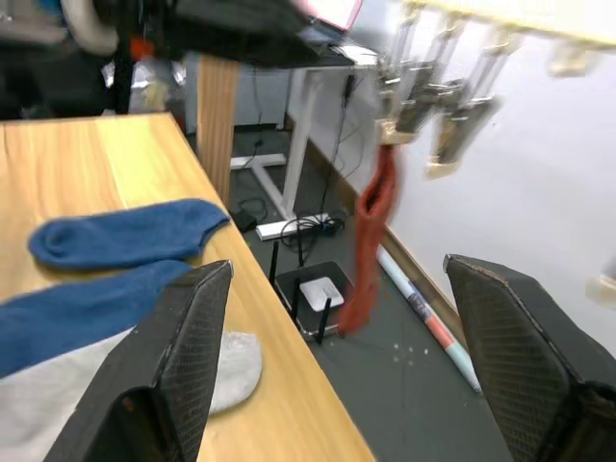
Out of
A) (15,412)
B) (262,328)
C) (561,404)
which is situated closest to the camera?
(561,404)

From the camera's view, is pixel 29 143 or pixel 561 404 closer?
pixel 561 404

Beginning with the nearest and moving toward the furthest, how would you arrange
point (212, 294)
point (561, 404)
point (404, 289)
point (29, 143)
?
point (561, 404)
point (212, 294)
point (29, 143)
point (404, 289)

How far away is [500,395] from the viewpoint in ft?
0.25

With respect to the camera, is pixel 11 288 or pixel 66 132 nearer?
pixel 11 288

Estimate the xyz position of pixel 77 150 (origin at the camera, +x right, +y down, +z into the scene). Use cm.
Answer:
(-31.5, -10.7, 50.9)

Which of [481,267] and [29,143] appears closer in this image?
[481,267]

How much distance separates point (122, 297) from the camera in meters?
0.34

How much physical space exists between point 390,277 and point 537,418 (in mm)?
1225

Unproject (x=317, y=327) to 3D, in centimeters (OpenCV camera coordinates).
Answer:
(2.7, 27.4, 103.8)

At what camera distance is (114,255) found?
37.0 centimetres

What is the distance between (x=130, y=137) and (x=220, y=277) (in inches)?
21.28

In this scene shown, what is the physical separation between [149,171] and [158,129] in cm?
12.0

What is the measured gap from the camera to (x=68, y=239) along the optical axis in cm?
36.9

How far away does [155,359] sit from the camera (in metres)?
0.06

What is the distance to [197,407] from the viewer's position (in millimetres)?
76

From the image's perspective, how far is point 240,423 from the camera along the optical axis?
0.939ft

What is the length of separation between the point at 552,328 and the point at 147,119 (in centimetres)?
64.7

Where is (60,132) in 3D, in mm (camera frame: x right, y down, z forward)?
(-357, -139, 535)

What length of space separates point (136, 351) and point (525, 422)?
0.237ft

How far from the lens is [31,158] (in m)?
0.48

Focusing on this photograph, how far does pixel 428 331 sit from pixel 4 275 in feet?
3.46

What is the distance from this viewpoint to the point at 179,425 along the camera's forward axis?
0.216 feet
